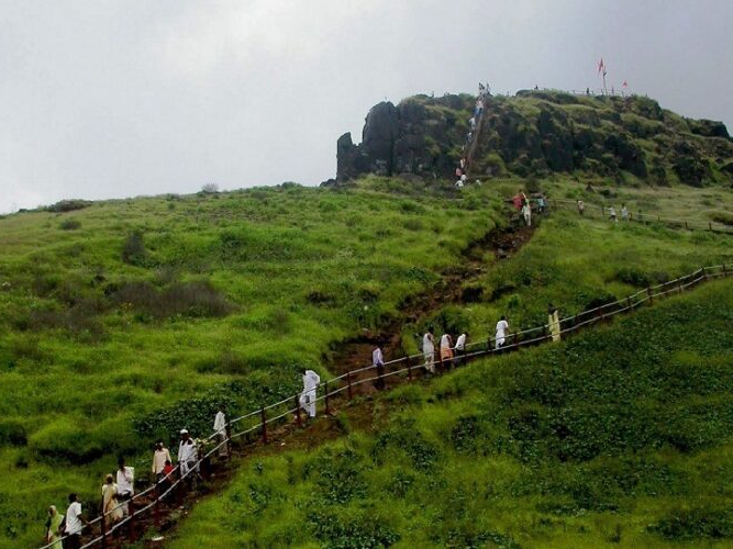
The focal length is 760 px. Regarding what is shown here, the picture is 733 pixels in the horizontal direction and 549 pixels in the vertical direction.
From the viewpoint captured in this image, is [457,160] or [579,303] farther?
[457,160]

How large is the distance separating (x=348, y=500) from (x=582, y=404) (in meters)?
9.03

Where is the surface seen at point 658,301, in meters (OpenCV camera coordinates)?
(13.39, 1.23, 34.51)

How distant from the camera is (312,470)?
22.3 meters

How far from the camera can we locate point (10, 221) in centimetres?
5767

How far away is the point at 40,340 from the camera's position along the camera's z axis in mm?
30080

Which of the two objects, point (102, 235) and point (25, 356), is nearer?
point (25, 356)

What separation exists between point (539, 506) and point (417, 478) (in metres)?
3.60

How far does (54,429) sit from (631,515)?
17392 millimetres

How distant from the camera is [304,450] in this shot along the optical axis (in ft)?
76.9

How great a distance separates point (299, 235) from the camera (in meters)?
50.0

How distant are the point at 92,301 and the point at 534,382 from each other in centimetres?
2058

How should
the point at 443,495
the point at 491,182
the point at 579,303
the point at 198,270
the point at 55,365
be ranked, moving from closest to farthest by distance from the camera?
the point at 443,495
the point at 55,365
the point at 579,303
the point at 198,270
the point at 491,182

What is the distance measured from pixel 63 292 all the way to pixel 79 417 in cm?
1267

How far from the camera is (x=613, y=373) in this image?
27139mm

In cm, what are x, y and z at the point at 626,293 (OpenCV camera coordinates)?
(1267, 94, 3668)

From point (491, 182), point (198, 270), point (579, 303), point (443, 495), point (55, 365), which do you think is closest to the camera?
point (443, 495)

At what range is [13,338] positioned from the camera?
29636 millimetres

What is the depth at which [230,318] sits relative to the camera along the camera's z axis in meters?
34.8

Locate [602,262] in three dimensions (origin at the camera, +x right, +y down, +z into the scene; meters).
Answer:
(12.73, -0.62, 40.64)

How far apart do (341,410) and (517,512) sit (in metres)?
8.75

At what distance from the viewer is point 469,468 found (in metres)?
22.2

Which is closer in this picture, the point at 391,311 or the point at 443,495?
the point at 443,495
